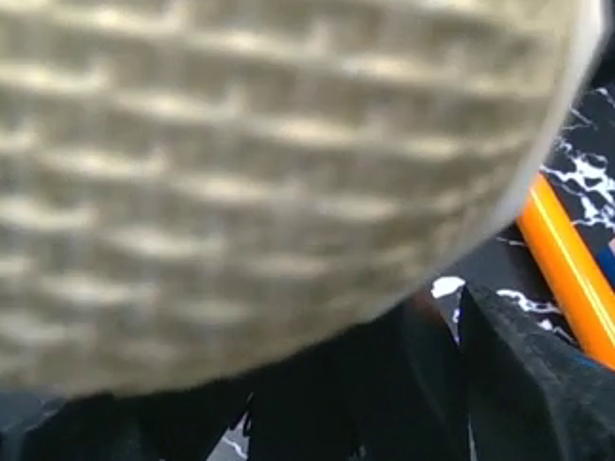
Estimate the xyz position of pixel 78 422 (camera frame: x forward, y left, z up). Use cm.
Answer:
(8.7, 2.6, -2.2)

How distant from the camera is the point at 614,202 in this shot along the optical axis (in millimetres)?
553

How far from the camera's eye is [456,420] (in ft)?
0.387

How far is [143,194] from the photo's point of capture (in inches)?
2.06

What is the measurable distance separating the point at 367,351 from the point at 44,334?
0.058m

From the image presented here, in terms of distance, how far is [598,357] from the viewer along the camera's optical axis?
0.453 m

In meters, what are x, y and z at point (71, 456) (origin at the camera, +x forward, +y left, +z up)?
(0.084, 0.026, -0.025)

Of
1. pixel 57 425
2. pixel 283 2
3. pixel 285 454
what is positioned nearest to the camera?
pixel 283 2

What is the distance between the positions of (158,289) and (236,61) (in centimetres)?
1.8

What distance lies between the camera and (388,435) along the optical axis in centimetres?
11.0

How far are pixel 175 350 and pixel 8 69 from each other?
0.024m

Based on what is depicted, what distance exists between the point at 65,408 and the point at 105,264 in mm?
36

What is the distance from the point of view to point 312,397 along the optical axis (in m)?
0.116

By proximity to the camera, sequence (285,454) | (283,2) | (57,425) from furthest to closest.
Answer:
(285,454) > (57,425) > (283,2)

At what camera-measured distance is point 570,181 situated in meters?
0.554

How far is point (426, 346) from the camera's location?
11.5 centimetres

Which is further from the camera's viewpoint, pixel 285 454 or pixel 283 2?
pixel 285 454

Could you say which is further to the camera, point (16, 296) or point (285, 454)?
point (285, 454)

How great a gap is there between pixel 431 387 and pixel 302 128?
0.227ft

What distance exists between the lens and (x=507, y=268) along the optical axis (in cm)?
49.9

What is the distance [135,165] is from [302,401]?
7.3 centimetres

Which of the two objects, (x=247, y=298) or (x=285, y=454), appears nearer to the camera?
(x=247, y=298)

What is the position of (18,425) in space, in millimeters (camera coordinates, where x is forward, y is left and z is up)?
(78, 30, -20)
